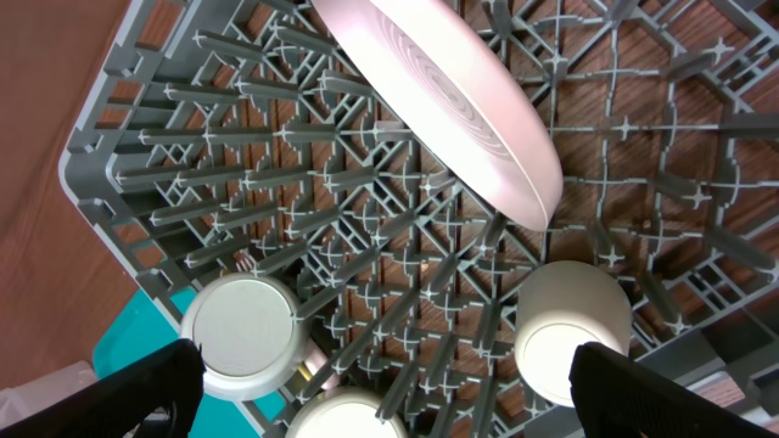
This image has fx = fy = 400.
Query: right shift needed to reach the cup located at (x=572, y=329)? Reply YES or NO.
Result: YES.
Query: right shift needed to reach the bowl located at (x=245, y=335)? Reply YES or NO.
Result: NO.
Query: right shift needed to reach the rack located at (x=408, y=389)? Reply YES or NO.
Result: YES.
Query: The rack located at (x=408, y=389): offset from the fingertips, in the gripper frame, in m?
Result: Right by 0.019 m, down by 0.223 m and forward by 0.191 m.
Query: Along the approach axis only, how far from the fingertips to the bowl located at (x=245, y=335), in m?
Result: 0.190 m.
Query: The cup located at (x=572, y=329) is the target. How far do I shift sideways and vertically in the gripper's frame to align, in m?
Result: Right by 0.103 m and down by 0.076 m.
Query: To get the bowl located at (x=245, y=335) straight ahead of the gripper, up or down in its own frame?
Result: Down.
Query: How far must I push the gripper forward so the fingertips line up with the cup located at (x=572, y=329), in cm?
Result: 10.2 cm.
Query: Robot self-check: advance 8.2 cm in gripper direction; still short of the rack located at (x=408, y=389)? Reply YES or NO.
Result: YES.
